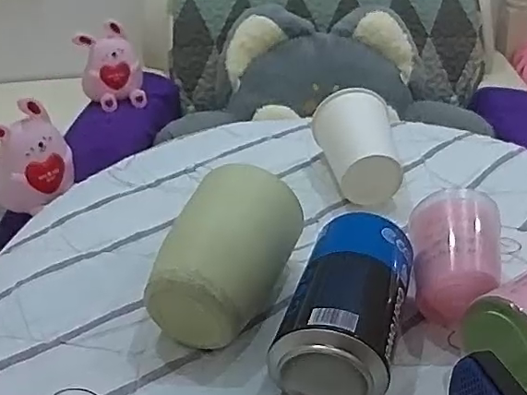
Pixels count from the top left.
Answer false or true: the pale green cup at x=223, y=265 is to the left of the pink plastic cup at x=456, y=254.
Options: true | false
true
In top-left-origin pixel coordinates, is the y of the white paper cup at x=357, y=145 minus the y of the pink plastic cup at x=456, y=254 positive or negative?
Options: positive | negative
negative
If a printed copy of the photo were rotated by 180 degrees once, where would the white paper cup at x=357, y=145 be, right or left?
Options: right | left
left
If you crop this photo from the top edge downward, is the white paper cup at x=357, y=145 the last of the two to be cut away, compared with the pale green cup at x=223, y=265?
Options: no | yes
no
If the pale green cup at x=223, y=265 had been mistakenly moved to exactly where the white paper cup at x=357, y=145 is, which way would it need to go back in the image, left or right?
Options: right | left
left
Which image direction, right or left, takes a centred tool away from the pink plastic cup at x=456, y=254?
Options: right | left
left
